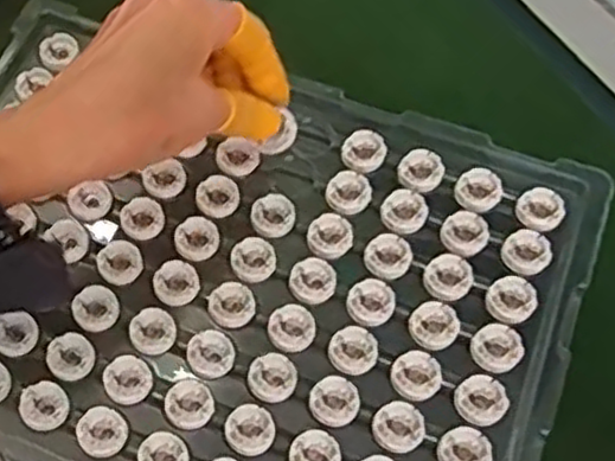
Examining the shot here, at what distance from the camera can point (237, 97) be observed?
0.378m

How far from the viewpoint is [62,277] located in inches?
13.37

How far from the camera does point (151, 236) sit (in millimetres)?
418

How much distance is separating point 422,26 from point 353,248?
0.579 feet

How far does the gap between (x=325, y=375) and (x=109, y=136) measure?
15.4 centimetres

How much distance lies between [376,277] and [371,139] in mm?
84

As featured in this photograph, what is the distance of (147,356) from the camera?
38.5 centimetres

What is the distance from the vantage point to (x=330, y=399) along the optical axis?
1.254 feet

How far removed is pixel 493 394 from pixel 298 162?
158 millimetres

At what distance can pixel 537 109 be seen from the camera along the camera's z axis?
1.643 feet

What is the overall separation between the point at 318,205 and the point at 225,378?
11.0 cm

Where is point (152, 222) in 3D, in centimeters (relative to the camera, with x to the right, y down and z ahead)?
(-8.3, -0.4, 42.1)

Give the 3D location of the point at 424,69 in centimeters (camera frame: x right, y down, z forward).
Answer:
(6.9, -9.7, 51.5)

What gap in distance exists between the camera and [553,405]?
386 millimetres

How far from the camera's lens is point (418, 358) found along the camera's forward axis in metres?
0.396

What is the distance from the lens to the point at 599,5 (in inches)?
21.26

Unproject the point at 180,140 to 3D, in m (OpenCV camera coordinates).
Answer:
(-0.055, -0.038, 0.344)
